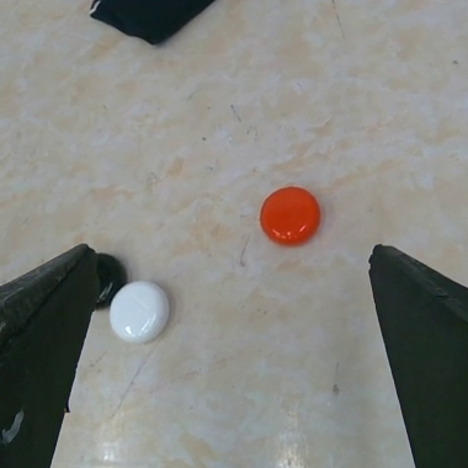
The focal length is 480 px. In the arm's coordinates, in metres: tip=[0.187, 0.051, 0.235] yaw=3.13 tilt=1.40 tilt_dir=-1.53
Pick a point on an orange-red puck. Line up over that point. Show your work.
Orange-red puck: pixel (291, 208)
Spot straight below the gripper: (329, 371)
Offset right in the image: about -0.018 m
Offset up in the image: about 0.120 m
Image right, in the arm's axes = (cos(yaw), sin(yaw)) = (cos(3.13), sin(3.13)) = (-1.000, 0.012)
Image up, in the arm's axes = (-sin(yaw), cos(yaw)) = (-0.012, -1.000)
Move = offset right * image right + offset up * image up = -0.018 * (-1.000, 0.012) + 0.120 * (-0.012, -1.000) = (0.017, -0.120) m
New position = tip + move = (0.187, 0.051) + (0.017, -0.120) = (0.204, -0.069) m
Distance to move = sqrt(0.017^2 + (-0.120)^2) = 0.121 m
Lined up before moving (within 0.02 m)? 0.121 >= 0.02, so no
